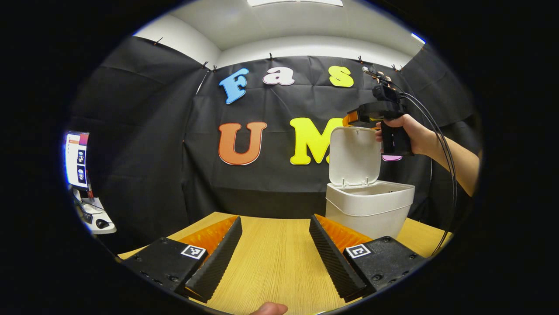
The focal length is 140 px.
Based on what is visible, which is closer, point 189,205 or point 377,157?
point 377,157

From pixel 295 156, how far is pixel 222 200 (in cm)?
50.8

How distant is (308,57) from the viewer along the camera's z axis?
78.0 cm

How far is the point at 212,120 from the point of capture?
0.795 m

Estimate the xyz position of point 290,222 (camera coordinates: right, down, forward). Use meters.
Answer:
(0.060, 0.328, 0.583)

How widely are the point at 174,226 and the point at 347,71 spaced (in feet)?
5.432

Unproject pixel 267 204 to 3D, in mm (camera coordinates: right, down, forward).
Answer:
(-51, 280, 725)

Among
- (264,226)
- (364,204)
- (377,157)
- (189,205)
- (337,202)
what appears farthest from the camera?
(189,205)

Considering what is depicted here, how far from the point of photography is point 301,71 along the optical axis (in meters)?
0.786

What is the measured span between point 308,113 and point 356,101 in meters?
0.344

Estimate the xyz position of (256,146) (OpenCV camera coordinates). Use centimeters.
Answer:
(-11.8, -8.2, 77.1)

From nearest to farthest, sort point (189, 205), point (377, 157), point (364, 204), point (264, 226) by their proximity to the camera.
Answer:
point (364, 204)
point (377, 157)
point (264, 226)
point (189, 205)

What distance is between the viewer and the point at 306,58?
2.564ft

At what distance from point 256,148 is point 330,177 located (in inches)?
19.38

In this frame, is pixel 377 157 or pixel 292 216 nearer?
pixel 377 157

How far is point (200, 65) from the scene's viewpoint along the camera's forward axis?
0.744 m

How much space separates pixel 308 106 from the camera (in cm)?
75.9

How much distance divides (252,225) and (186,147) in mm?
646

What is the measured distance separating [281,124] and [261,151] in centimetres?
21.1

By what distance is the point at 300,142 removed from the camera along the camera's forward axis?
74.5 centimetres

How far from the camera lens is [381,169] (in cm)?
63.8

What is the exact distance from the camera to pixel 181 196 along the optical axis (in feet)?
2.222

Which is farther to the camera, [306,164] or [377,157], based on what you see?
[306,164]
